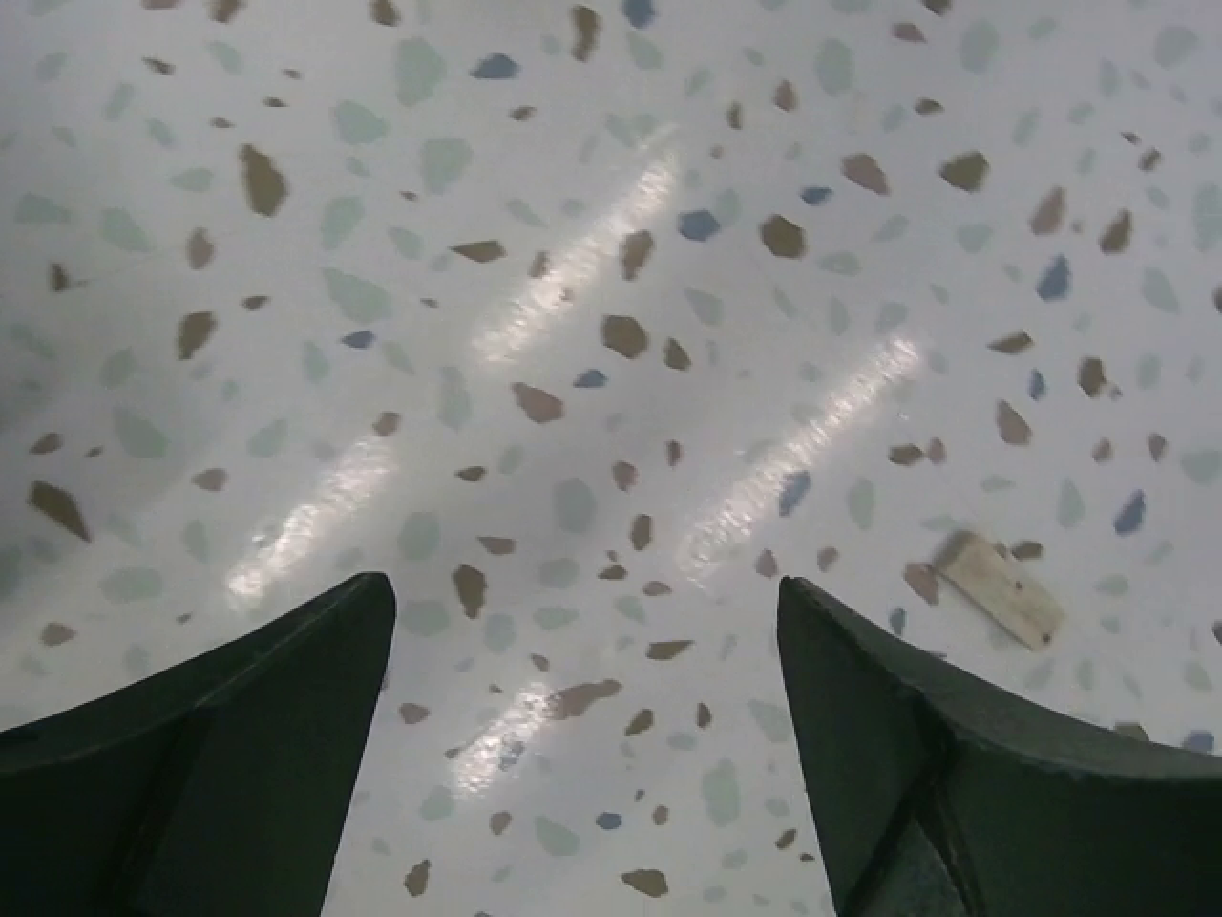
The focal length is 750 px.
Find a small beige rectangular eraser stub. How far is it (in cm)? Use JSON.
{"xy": [969, 562], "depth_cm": 28.9}
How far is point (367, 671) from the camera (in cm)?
13.0
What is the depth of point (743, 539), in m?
0.290
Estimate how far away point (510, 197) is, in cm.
27.0
